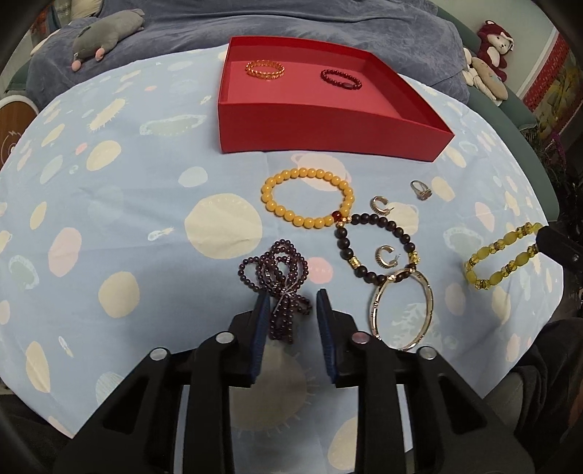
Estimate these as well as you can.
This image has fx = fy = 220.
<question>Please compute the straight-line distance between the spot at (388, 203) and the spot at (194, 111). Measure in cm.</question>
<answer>22.0 centimetres</answer>
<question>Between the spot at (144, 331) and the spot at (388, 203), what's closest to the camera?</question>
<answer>the spot at (144, 331)</answer>
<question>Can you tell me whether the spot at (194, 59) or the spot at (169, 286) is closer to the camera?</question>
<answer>the spot at (169, 286)</answer>
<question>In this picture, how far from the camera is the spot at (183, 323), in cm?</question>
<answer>11.6 centimetres</answer>
